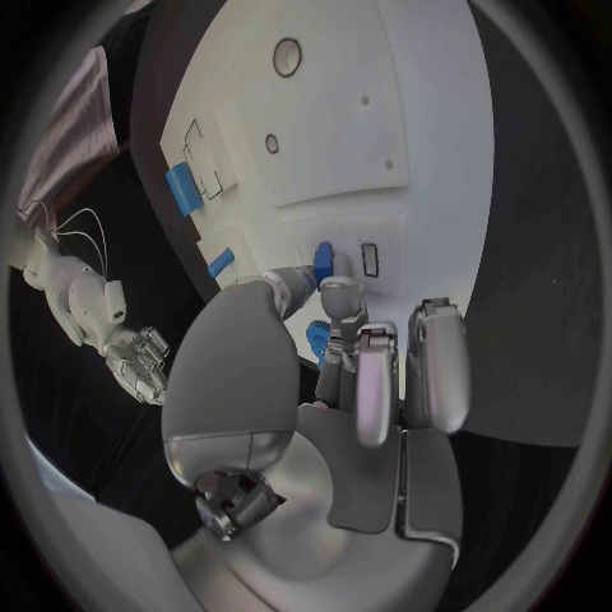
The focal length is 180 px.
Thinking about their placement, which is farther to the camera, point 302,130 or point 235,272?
point 235,272

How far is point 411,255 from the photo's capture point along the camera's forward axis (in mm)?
108

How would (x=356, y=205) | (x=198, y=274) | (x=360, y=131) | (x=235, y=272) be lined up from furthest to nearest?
(x=198, y=274), (x=235, y=272), (x=356, y=205), (x=360, y=131)

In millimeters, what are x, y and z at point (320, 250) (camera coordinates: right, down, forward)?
(9, -35, 134)

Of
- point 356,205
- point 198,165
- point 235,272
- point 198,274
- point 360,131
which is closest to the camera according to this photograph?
point 360,131

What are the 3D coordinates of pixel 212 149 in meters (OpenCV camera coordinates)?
(-0.093, -0.120, 0.125)

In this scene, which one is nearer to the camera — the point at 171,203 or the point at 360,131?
the point at 360,131

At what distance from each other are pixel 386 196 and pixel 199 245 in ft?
0.946

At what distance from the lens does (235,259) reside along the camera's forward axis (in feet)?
0.716

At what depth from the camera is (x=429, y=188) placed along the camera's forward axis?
7.7cm

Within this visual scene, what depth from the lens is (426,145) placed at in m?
0.065

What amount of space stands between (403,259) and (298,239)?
88 mm

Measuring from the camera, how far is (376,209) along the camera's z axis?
103 mm

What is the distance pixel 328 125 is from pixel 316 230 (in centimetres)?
6.5

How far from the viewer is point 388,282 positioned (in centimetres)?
12.5

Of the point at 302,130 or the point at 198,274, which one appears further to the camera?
the point at 198,274

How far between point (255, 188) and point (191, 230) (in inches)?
8.47

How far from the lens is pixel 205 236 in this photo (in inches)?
9.73

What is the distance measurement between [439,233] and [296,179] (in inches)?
4.03

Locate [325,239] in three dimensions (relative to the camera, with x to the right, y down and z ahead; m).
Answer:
(0.013, -0.043, 0.135)

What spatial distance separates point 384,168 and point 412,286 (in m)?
0.073

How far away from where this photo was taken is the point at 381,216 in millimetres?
102

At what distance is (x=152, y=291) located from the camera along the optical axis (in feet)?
1.660
